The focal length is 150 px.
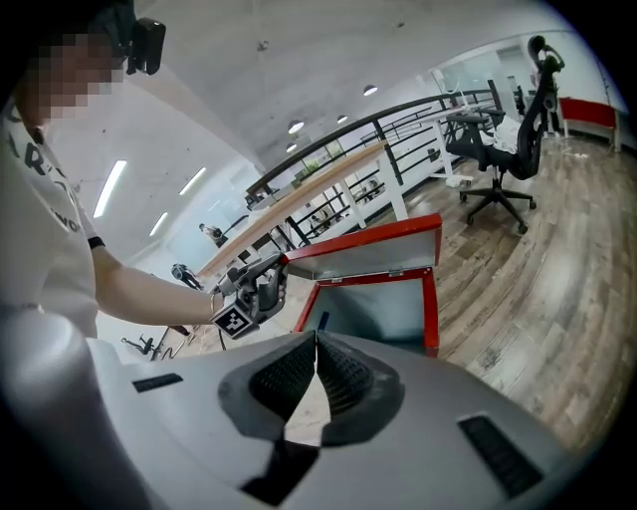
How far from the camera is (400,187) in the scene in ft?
5.37

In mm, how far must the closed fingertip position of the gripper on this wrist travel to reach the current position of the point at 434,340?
232

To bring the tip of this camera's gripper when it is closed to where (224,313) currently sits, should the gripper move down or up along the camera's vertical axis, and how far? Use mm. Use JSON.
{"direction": "down", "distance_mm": 36}

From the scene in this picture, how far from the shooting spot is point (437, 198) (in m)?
1.23

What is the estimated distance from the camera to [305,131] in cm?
538.0

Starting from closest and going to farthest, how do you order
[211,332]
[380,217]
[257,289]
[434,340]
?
1. [434,340]
2. [257,289]
3. [380,217]
4. [211,332]

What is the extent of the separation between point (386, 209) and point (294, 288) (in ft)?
4.45

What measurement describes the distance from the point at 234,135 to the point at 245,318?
3306 mm

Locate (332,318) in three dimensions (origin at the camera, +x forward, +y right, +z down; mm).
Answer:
(502, 55, 210)

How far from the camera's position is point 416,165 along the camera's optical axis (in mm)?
1771

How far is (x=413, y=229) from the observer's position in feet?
0.52

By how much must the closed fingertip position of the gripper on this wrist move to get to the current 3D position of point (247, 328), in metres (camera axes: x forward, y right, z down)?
(0.128, -0.114, 0.069)

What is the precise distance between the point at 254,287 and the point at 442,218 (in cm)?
143.5

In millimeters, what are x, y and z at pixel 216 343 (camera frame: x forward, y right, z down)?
(1520, -1250, 1059)

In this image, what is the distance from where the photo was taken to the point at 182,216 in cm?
441.2

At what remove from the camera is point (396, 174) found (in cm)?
157.6

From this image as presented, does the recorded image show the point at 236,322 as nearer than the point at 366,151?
Yes

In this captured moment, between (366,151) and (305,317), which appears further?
(366,151)

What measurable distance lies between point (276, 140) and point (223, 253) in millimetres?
6383

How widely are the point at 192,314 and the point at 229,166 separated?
5875 mm

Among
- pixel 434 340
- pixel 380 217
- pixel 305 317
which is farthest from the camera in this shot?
pixel 380 217

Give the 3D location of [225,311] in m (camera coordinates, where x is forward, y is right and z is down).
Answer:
(0.214, -0.148, 0.086)

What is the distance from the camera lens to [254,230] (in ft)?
2.17

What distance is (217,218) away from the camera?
4.98 meters

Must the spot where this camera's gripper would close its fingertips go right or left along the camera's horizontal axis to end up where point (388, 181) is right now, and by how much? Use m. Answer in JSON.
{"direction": "right", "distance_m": 0.408}

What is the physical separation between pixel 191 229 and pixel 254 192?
543.7cm

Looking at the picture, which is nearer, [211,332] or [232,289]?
[232,289]
